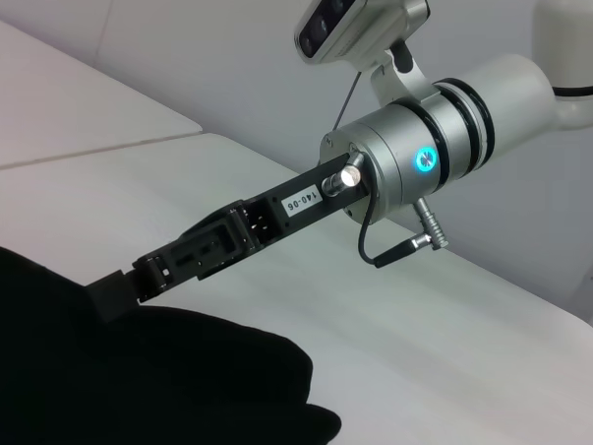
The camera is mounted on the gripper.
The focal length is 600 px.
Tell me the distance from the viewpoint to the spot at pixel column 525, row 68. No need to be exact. Somewhere near 0.38 m.
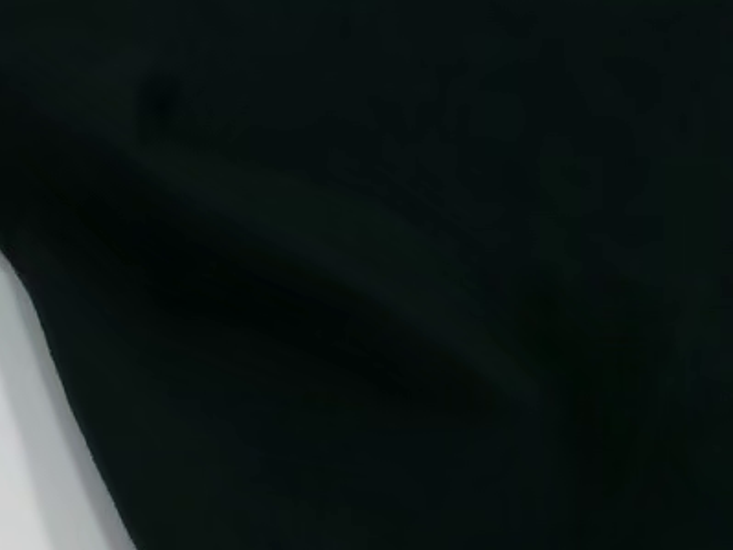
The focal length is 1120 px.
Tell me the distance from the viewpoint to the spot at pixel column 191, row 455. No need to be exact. Somewhere near 0.25 m.
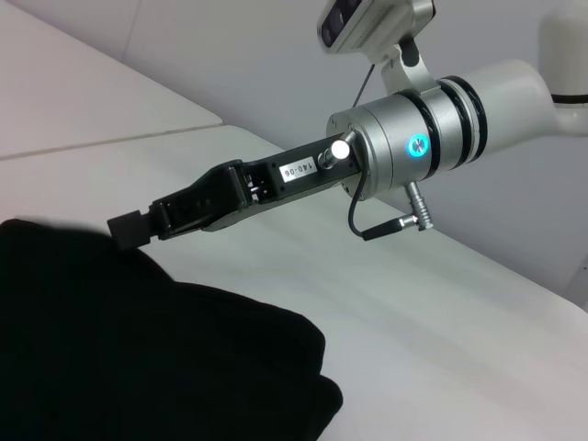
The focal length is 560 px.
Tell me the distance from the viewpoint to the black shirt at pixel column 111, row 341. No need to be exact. Somewhere near 0.31 m.
